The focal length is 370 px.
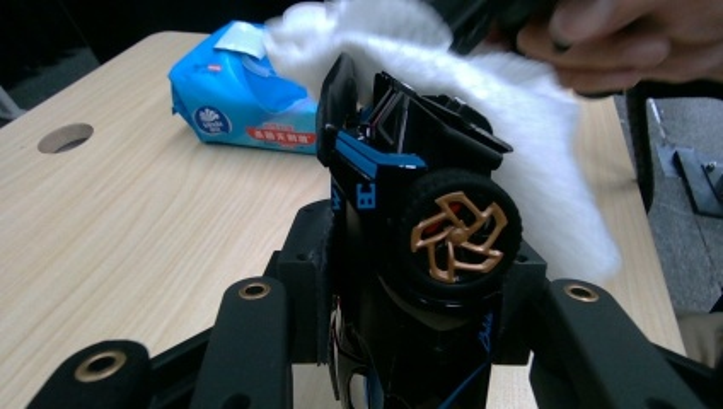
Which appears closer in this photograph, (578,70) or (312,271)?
(312,271)

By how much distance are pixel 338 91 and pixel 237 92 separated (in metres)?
0.237

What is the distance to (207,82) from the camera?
0.300m

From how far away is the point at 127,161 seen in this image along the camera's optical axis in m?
0.335

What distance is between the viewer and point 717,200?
118.8 centimetres

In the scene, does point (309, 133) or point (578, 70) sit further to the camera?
point (309, 133)

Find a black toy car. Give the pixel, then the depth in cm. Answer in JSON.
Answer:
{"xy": [410, 205], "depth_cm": 6.7}

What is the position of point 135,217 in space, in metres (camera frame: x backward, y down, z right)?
(-0.287, 0.010, -0.176)

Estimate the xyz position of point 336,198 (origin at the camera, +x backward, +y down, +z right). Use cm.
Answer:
(-9.2, -0.2, -0.6)

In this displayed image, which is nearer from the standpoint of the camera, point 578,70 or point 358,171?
point 358,171

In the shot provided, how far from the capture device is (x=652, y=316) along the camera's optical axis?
0.215 metres

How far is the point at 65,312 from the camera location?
233 millimetres

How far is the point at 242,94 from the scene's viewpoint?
11.63 inches

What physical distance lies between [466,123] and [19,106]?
94.99 inches

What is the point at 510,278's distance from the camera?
7.5cm

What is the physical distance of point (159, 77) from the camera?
439 mm

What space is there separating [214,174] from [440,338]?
28.4 centimetres

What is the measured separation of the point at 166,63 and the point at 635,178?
1.702ft
